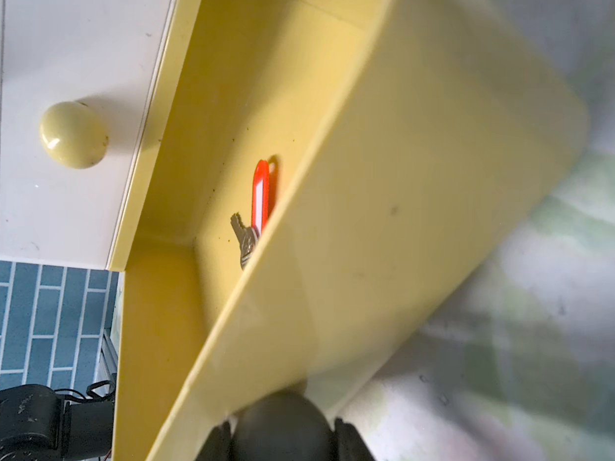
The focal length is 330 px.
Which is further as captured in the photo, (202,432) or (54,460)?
(54,460)

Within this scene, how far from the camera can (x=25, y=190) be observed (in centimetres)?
16.6

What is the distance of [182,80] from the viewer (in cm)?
19.7

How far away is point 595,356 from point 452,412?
0.04m

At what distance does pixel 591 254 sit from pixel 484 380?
0.134 feet

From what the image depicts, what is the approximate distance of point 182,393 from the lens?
0.07 m

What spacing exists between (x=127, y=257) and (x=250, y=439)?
179mm

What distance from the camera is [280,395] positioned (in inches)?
3.42

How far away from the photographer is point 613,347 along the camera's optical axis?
8.2 centimetres

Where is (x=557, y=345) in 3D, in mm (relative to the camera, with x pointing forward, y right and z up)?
(89, 62, -27)

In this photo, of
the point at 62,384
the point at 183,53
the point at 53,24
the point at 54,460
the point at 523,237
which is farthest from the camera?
the point at 62,384

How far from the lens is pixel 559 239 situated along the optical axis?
9.3 centimetres

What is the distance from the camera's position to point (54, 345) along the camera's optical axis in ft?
1.99

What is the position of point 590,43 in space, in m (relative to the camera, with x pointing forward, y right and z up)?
(0.096, 0.071, 0.044)

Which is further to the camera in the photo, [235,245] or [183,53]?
[235,245]

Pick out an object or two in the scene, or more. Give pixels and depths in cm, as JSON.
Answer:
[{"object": "dark knob", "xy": [281, 459], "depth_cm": 7.5}]

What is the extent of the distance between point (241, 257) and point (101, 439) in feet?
1.18

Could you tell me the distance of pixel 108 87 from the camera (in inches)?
6.15
